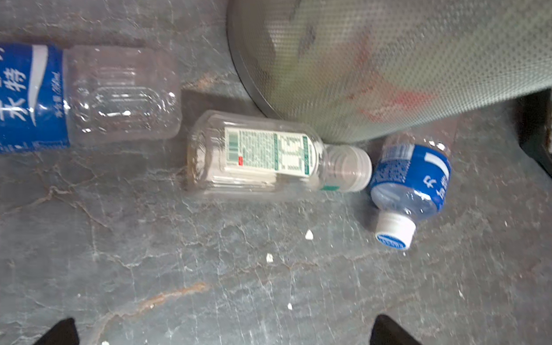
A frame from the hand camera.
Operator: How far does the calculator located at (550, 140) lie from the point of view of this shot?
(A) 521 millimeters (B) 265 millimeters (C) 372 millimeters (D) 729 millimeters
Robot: (A)
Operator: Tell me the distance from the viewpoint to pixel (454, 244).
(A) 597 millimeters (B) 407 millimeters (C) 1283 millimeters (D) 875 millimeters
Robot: (B)
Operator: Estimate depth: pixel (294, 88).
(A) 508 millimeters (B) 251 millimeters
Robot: (B)
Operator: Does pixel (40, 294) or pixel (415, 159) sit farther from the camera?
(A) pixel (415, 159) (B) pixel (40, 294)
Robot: (A)
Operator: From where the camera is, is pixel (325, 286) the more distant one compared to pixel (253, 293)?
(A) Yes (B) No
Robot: (A)
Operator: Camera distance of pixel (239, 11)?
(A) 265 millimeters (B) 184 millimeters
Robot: (A)
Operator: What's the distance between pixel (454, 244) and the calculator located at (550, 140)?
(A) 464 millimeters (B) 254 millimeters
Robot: (B)
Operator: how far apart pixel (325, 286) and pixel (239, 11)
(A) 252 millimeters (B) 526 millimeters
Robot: (A)
